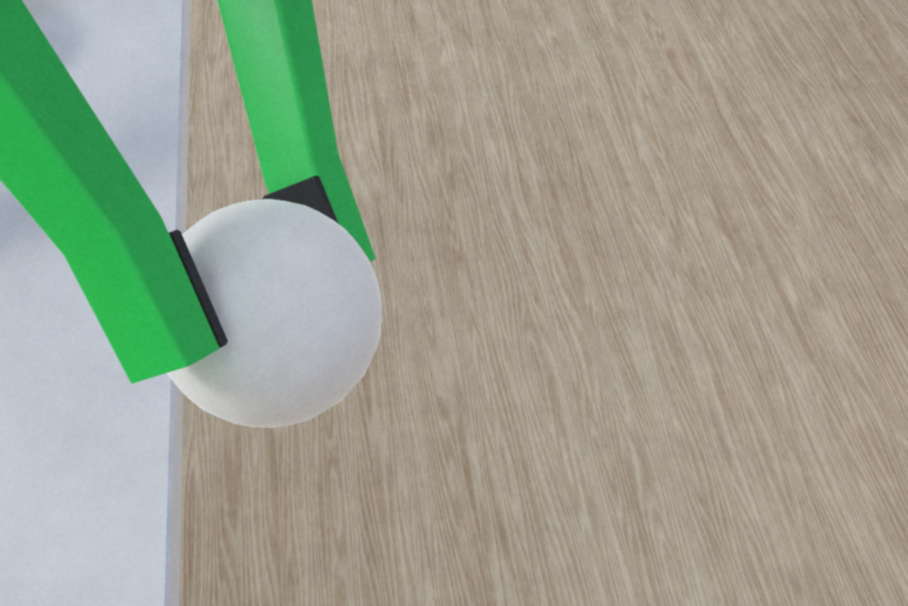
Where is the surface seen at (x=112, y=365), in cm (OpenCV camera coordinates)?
(-18.7, 3.4, 58.0)

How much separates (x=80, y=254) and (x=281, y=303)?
3.3 cm

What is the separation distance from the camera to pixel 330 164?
0.218m

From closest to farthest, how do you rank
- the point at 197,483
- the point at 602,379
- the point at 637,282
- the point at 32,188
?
the point at 32,188
the point at 197,483
the point at 602,379
the point at 637,282

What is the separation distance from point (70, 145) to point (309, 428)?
4.989 ft

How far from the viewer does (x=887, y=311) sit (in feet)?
6.070

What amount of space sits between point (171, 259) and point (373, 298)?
0.039 meters

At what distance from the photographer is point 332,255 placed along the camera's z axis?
0.613 feet

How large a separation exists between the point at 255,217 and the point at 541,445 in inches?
58.57

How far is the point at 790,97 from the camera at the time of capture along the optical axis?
2.236m

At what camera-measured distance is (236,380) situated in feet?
0.597

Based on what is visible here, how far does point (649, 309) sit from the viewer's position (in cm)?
183.6

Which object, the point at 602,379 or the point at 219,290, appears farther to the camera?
the point at 602,379

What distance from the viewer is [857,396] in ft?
5.665

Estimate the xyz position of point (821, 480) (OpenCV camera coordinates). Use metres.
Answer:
(0.562, 0.271, 1.620)

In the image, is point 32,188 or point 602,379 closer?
point 32,188

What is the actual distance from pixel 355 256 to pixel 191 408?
154.1 centimetres

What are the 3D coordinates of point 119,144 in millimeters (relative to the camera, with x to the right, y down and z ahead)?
(-221, -104, 698)

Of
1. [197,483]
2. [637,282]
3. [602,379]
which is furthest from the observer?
[637,282]

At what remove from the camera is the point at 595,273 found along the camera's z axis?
1.888 m

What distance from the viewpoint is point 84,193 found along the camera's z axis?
160 mm

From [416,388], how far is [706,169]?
0.778 meters
